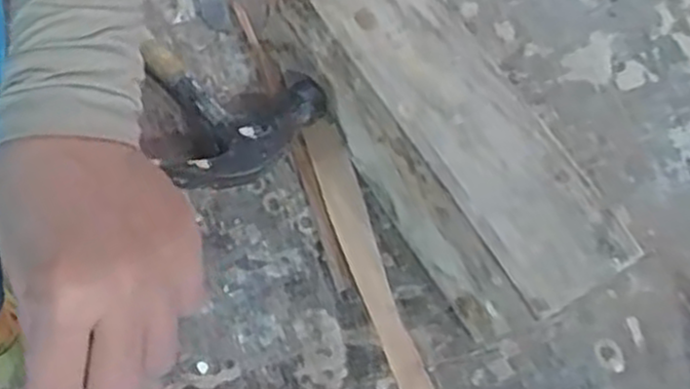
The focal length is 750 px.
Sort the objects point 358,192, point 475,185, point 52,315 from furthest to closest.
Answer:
point 358,192 → point 475,185 → point 52,315

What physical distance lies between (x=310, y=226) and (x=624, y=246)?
144 mm

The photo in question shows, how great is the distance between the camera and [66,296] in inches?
9.39

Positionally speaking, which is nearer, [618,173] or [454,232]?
[454,232]

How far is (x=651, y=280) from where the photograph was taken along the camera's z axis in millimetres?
460

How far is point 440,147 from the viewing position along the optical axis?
378 millimetres

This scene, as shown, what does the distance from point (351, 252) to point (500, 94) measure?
4.25 inches

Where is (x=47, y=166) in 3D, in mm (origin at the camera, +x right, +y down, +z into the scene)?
(-109, -10, 259)

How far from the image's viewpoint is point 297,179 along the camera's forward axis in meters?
0.422

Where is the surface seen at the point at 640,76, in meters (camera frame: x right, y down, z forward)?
(0.171, -0.073, 0.510)

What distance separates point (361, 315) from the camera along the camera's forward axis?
0.406 meters

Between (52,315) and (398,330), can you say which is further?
(398,330)

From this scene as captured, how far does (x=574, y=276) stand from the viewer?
371mm

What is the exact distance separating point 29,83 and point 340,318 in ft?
0.674

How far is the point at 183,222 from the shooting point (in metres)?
0.280

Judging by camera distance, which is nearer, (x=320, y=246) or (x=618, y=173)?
(x=320, y=246)

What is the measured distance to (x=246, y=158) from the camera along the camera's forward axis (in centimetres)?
39.0

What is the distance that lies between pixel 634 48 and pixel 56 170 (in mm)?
387

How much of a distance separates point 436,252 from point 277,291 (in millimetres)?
82

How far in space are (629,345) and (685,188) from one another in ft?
0.350

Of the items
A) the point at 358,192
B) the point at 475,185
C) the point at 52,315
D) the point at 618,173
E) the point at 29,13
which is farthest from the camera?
the point at 618,173

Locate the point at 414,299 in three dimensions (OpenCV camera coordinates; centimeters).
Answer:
(3.2, 5.5, 41.7)

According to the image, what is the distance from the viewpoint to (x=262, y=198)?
0.412 metres
